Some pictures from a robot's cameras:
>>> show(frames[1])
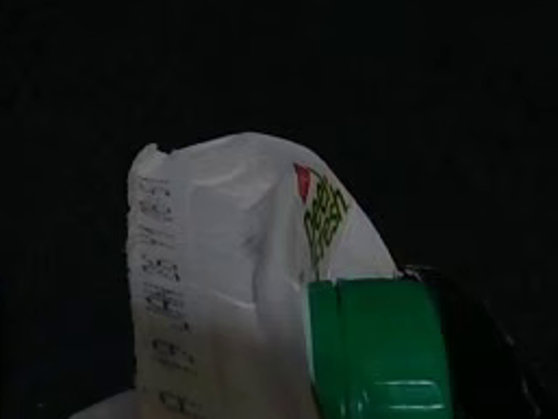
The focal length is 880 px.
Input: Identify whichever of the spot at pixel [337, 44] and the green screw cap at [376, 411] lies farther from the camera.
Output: spot at pixel [337, 44]
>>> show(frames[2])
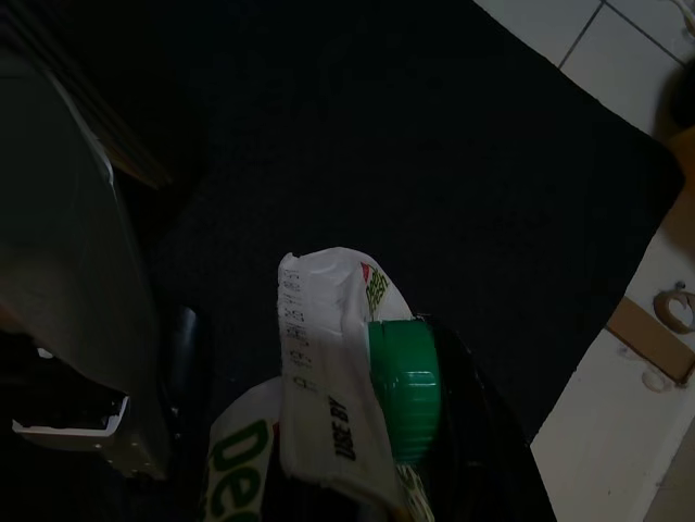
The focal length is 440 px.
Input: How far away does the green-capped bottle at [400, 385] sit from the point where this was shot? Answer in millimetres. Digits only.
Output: 69
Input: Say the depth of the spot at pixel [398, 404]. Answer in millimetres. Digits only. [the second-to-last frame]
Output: 70
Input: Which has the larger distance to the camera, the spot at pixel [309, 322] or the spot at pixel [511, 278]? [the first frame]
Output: spot at pixel [511, 278]
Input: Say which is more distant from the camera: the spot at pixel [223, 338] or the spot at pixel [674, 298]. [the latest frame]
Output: spot at pixel [674, 298]
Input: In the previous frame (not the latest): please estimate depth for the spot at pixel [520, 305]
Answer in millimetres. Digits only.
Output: 554
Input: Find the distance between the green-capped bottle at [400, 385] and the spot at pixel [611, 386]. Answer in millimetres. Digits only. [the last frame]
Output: 595
